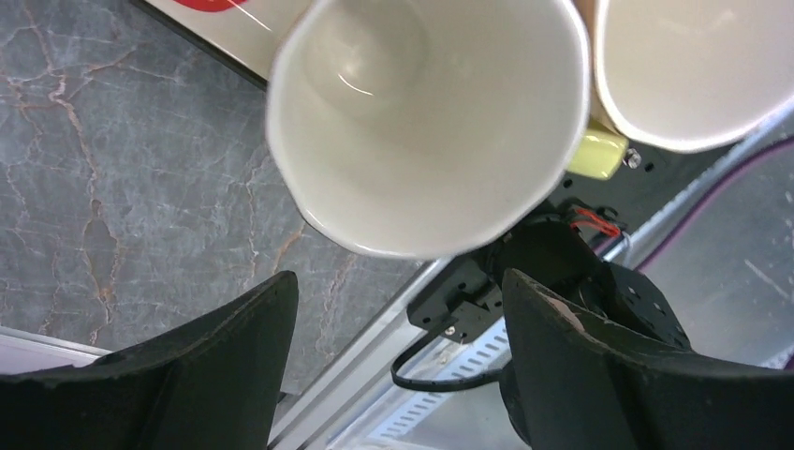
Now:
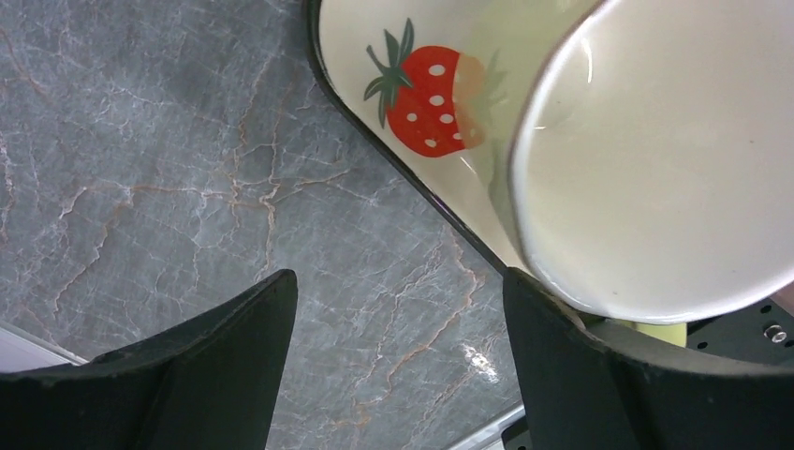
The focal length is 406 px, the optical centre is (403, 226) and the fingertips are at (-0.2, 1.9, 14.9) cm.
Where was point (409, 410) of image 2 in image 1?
[308, 303]
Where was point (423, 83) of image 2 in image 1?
out of view
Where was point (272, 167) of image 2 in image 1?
[46, 55]
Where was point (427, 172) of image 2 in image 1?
[216, 32]
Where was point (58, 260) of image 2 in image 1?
out of view
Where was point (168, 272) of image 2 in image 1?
out of view
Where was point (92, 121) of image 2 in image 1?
out of view
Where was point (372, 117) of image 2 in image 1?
out of view
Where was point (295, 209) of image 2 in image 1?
[96, 103]
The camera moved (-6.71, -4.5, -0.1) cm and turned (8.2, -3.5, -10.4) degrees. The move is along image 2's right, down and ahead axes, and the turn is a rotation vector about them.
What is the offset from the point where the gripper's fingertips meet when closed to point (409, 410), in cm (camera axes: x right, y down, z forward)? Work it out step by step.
Match in image 1: (308, 303)
Lens distortion: small
Without the rotation = (308, 303) rotated by (-8.2, 3.5, 10.4) degrees = (313, 347)
Shift in x = 313 − 409 = -96 px
Pixels from centre = 313 − 403 = -90 px
Depth = (focal length × move right − pixels from centre × move ahead) ÷ shift = (406 × (-6.71) − (-90) × (-0.1)) ÷ (-96) = (-2724.26 − 9) ÷ (-96) = -2733.26 ÷ (-96) = 28.5 cm
Right of the camera = (x − centre x) × depth ÷ focal length = (409 − 403) × 28.5 ÷ 406 = 0.4 cm
Down from the camera = (y − centre y) × depth ÷ focal length = (410 − 226) × 28.5 ÷ 406 = 12.9 cm
Offset = (right, down, depth) − fingertips = (0.4, 12.9, 28.5) − (-0.2, 1.9, 14.9) = (0.6, 11.0, 13.6) cm
Between the fingers? no
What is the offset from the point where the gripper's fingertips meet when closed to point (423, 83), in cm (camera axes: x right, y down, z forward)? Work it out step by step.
Match in image 1: out of view, so can't triangulate
Depth ≈ 17.4 cm
Right of the camera = (x − centre x) × depth ÷ focal length = (423 − 403) × 17.4 ÷ 406 = 0.9 cm
Down from the camera = (y − centre y) × depth ÷ focal length = (83 − 226) × 17.4 ÷ 406 = -6.1 cm
Offset = (right, down, depth) − fingertips = (0.9, -6.1, 17.4) − (-0.2, 1.9, 14.9) = (1.1, -8.0, 2.5) cm
Between the fingers? no
